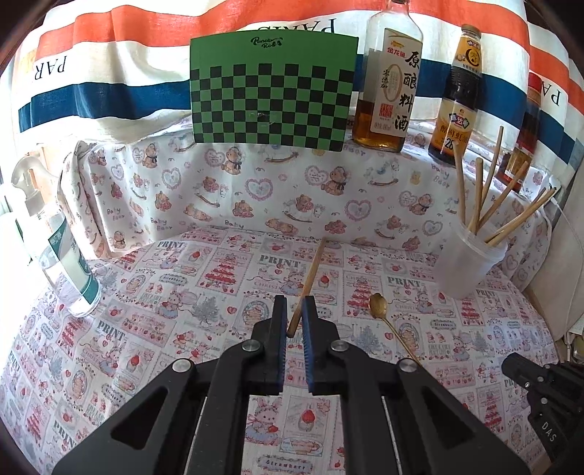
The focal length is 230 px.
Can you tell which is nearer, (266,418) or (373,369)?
(373,369)

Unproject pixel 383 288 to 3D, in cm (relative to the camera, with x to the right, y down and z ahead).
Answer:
(12.1, 5.8, 27.2)

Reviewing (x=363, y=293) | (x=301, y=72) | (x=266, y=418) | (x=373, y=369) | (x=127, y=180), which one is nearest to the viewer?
(x=373, y=369)

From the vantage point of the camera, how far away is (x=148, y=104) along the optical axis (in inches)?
9.29

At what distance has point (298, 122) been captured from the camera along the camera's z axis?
21.0 centimetres

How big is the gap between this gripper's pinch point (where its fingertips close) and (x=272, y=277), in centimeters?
14.5

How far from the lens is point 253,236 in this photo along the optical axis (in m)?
0.334

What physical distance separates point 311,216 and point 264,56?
0.210 m

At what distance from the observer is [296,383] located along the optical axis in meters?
0.175

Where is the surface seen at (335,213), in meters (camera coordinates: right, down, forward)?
(0.060, -0.042, 0.295)

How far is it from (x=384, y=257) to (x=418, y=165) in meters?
0.145

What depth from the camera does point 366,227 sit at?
0.307 m

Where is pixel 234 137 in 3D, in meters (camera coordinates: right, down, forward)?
(-0.063, -0.120, 0.227)

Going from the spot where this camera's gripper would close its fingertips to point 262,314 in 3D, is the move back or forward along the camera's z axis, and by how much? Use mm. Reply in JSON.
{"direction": "forward", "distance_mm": 102}

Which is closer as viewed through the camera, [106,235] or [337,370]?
[337,370]

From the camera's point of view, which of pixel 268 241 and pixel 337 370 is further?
pixel 268 241

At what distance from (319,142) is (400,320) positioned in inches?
8.82

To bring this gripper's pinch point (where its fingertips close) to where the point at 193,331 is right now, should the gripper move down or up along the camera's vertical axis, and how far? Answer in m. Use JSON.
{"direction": "down", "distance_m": 0.057}

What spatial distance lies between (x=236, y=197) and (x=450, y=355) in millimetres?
345

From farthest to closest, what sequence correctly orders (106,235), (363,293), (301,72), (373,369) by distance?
(106,235)
(363,293)
(301,72)
(373,369)

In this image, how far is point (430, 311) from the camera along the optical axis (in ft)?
0.797

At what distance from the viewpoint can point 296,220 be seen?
1.020ft

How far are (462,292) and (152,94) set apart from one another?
0.527m

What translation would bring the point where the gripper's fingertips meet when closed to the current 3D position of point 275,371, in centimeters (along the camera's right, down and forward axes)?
(-0.5, 0.7, -6.5)

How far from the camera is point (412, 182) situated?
25.7cm

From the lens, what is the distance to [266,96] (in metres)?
0.192

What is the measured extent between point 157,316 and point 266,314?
12.6cm
